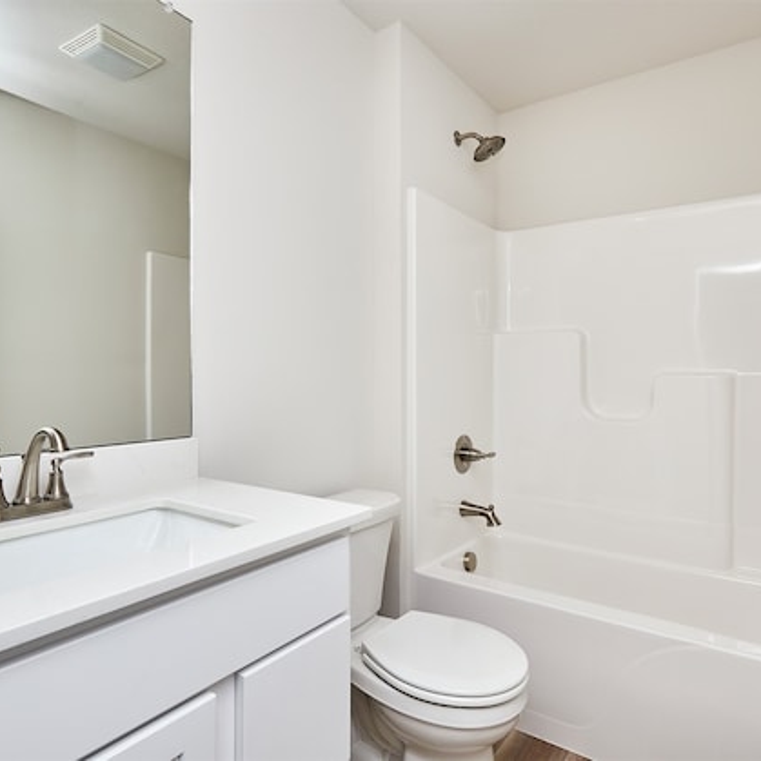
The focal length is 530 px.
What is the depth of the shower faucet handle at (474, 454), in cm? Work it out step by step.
Edge pixels: (458, 436), (492, 458)
True size ≈ 16.6 cm
Apparent size = √((492 - 458)² + (458 - 436)²) = 40 px
Depth = focal length · true size / apparent size = 530 · 16.6 / 40 = 219.9 cm
